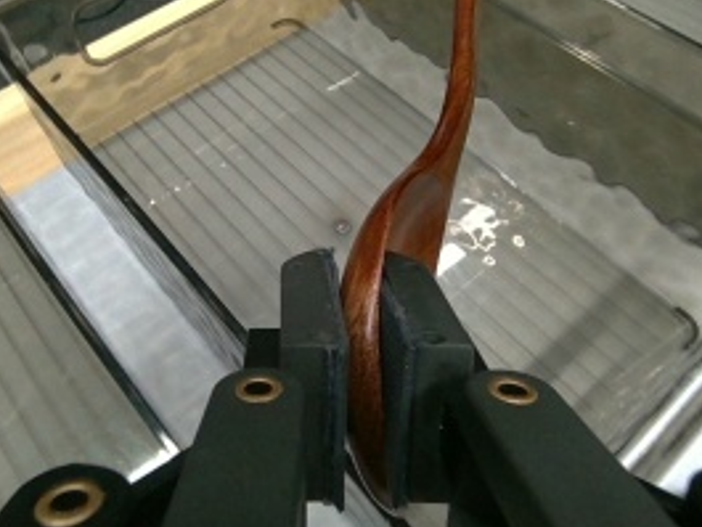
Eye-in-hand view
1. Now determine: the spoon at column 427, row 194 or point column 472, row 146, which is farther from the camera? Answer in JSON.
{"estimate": "point column 472, row 146"}
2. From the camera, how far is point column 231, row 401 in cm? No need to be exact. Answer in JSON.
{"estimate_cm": 7}
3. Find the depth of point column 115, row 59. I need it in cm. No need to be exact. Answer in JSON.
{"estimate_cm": 26}
